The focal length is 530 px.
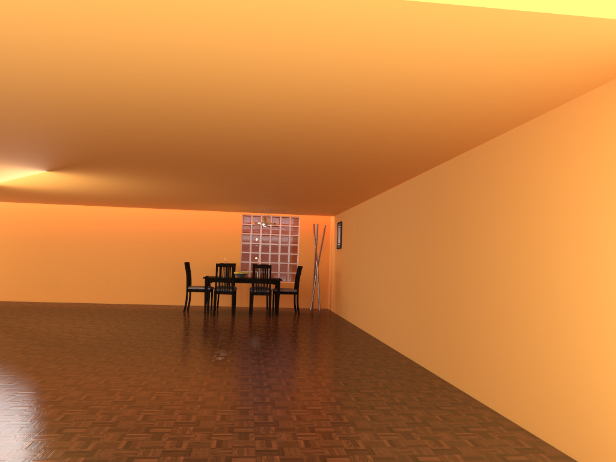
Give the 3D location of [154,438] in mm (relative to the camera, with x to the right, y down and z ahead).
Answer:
(-740, 1005, 2579)

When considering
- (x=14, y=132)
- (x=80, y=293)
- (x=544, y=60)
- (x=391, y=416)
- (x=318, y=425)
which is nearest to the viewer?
(x=544, y=60)

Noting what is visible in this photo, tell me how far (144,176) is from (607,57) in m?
4.57

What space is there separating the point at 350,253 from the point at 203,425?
17.9 feet

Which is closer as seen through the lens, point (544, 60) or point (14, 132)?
point (544, 60)

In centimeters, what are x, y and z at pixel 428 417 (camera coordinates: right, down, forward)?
(70, 108, 310)

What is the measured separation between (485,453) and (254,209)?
678 centimetres

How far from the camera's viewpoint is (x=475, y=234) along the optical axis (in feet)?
12.0

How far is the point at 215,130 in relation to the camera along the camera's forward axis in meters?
3.48

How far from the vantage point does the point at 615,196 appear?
7.49 ft

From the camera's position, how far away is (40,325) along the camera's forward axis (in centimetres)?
647

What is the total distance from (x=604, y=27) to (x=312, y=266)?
27.5 ft

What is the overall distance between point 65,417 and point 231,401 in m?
0.94

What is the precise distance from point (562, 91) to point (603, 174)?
44cm

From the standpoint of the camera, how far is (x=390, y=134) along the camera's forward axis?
3435 mm

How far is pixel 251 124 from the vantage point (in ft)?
10.9

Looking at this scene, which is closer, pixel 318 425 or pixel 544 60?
pixel 544 60

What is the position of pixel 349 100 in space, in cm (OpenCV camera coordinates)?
(22, -67, 275)

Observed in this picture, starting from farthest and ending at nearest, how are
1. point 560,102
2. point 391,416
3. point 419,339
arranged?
point 419,339 > point 391,416 > point 560,102

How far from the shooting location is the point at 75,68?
240cm

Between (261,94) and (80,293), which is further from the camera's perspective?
(80,293)

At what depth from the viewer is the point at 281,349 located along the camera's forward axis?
531 centimetres

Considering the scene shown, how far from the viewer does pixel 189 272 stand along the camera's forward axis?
8828mm
